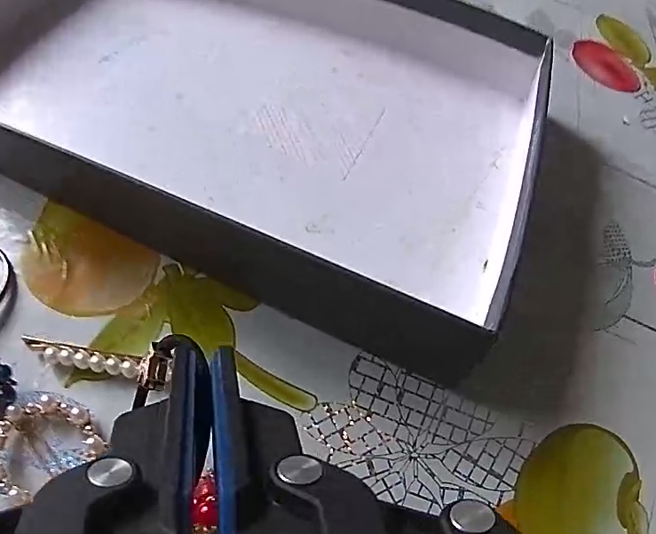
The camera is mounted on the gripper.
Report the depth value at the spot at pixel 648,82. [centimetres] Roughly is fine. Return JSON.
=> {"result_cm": 30}
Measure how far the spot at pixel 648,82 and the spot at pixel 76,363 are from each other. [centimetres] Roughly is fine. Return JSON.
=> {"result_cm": 36}
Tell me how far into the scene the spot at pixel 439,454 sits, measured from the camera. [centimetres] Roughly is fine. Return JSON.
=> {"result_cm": 17}
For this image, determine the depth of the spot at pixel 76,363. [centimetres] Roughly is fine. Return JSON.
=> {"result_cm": 17}
